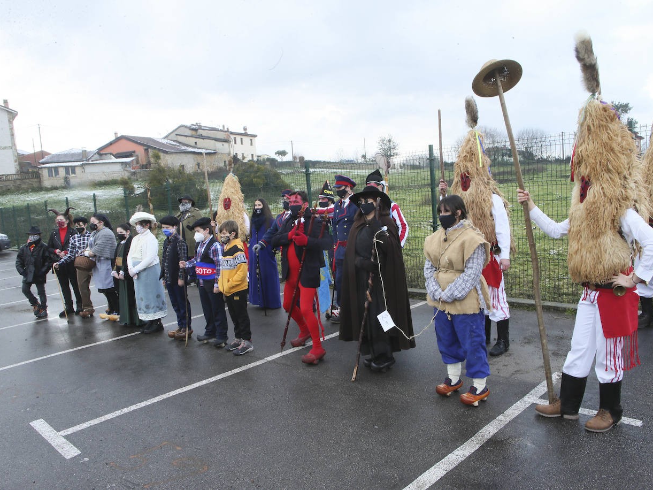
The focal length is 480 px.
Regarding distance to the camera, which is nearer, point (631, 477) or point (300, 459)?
point (631, 477)

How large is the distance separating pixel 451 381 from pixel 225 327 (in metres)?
3.26

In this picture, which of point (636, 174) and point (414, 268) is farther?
point (414, 268)

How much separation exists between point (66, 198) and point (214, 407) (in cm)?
1832

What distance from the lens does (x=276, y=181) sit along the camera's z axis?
12.0m

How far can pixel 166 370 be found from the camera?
5.87 metres

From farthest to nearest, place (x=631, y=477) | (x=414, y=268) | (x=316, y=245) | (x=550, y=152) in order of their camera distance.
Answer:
(x=414, y=268) → (x=550, y=152) → (x=316, y=245) → (x=631, y=477)

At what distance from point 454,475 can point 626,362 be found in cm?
165

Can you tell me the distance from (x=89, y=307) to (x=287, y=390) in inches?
225

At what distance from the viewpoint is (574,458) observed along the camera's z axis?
10.9 ft

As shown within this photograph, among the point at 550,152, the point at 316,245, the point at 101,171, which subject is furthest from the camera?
the point at 101,171

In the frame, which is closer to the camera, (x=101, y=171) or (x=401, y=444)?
(x=401, y=444)

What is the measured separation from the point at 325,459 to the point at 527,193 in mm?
2587

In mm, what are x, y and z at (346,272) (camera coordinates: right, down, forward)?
(215, 296, 5125)

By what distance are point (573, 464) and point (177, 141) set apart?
6320 cm

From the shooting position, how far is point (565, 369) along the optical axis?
375 centimetres

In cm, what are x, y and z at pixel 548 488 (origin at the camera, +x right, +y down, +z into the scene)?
(144, 157, 305)

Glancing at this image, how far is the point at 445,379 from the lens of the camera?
15.1ft

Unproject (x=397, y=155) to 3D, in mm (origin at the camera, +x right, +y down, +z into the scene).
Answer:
(1350, -1699, 9070)

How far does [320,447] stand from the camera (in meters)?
3.77

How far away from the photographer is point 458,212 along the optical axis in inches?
163

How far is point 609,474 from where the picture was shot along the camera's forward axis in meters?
3.12

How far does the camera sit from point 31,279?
9.07 metres
